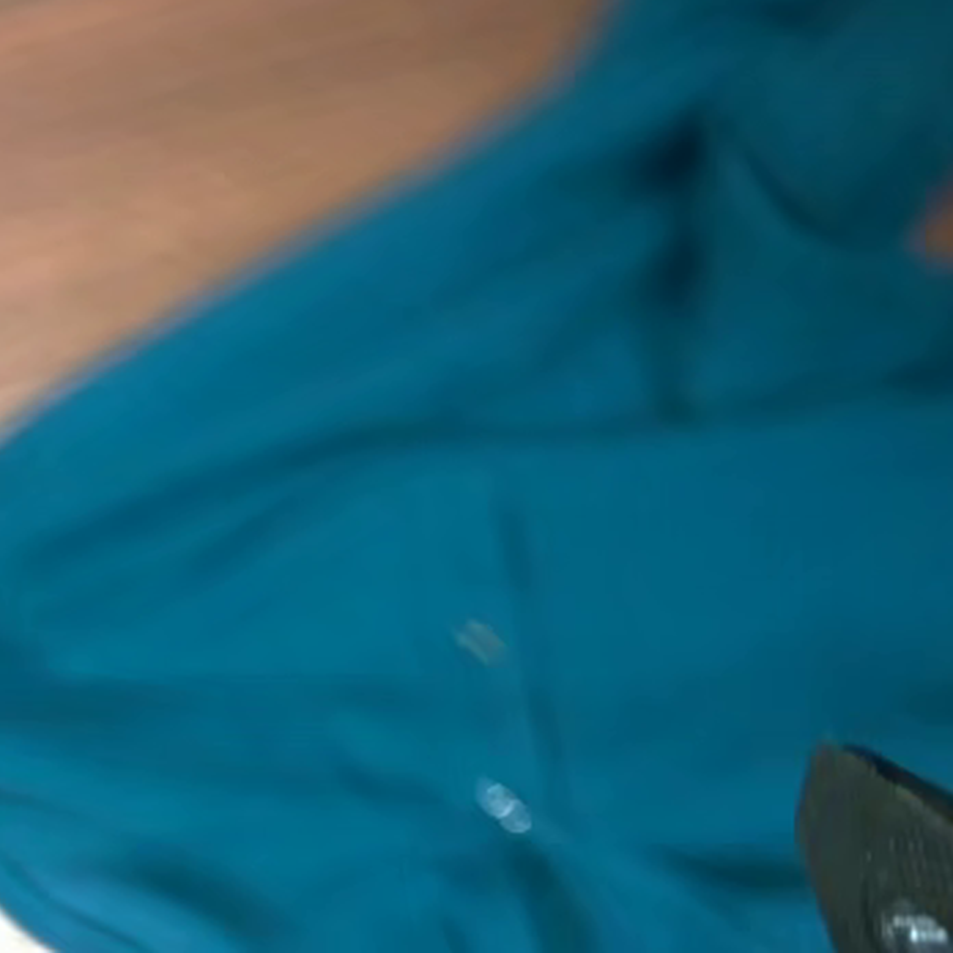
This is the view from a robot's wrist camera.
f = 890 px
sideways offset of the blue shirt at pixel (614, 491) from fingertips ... Right by 8 centimeters.
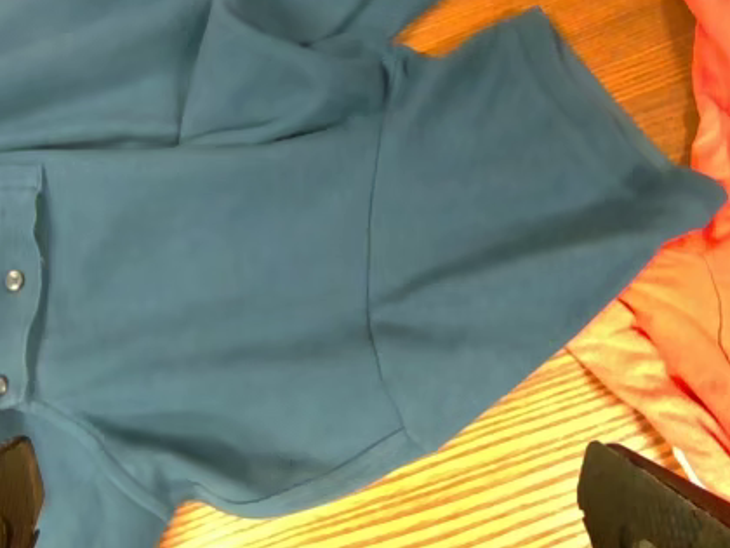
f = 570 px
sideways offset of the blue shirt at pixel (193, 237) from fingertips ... Left by 7 centimeters.
